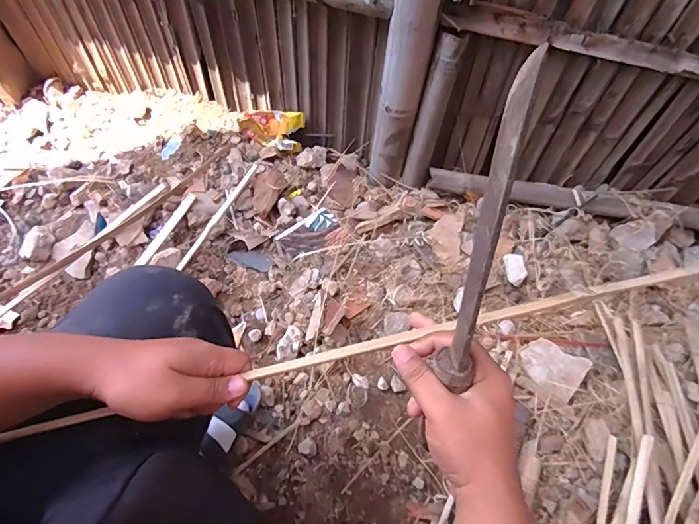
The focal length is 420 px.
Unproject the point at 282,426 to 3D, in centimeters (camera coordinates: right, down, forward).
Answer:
(-12.2, 29.5, 74.3)

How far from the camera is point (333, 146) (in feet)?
3.203

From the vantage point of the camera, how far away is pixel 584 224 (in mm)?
915

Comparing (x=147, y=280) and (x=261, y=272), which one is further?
(x=261, y=272)

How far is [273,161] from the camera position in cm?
94.8

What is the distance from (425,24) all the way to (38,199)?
2.910ft

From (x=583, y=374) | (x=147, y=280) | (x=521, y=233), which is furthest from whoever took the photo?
(x=521, y=233)

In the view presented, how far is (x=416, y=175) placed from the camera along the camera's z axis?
0.913m

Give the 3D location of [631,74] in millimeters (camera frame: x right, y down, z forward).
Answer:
(471, -314, 729)

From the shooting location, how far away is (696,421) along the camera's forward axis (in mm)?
741

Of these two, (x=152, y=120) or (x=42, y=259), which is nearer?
(x=42, y=259)

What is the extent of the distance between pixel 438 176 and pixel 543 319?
0.359 meters

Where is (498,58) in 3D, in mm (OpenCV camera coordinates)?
(253, -347, 730)

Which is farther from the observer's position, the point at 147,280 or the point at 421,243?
the point at 421,243

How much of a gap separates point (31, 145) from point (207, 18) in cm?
54.3

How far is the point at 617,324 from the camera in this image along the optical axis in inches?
32.66

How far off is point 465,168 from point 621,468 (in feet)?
1.976

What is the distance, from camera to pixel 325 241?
0.887m

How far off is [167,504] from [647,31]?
88.1 centimetres

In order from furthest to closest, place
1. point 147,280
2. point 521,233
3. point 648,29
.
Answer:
point 521,233 > point 648,29 > point 147,280

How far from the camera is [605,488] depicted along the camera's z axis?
26.85 inches

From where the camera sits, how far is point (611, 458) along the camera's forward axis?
2.322 feet

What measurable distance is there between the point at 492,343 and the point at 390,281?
0.226 m
